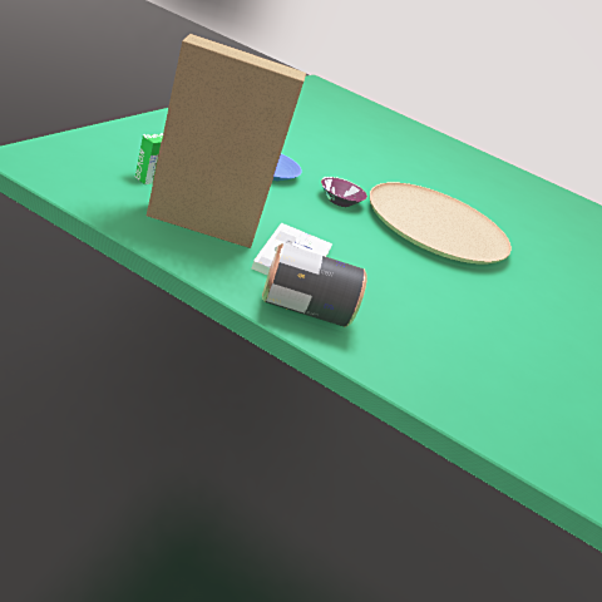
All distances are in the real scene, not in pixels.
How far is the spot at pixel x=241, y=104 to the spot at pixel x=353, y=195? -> 38.2 centimeters.
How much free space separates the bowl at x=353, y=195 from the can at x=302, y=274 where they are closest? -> 28.1 centimeters.
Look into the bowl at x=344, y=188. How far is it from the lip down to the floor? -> 2.2 centimeters.
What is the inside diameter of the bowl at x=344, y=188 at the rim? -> 7.9 centimeters.
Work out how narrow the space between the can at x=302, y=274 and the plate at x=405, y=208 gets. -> 24.3 centimeters.
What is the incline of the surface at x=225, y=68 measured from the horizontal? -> 90°.
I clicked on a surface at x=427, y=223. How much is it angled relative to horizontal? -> 0°.
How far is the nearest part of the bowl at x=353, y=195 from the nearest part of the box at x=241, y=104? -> 20.2 centimeters.
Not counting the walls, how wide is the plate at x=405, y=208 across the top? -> 25.4 centimeters.
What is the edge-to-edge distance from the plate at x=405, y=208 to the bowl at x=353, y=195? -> 0.7 centimeters.
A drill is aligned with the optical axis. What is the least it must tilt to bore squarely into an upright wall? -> 32°.
